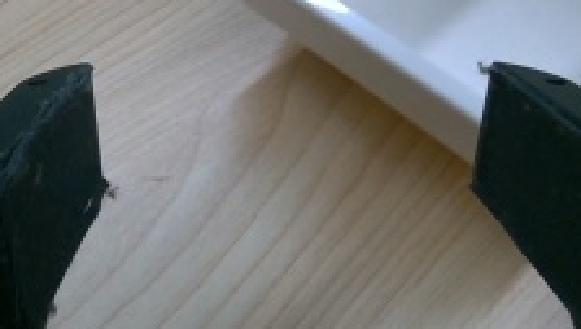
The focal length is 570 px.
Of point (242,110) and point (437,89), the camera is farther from point (242,110).
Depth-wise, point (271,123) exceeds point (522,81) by 9 centimetres.
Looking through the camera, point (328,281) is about 17 centimetres away.
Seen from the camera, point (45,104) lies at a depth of 8 centimetres.
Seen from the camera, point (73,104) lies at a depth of 9 centimetres.
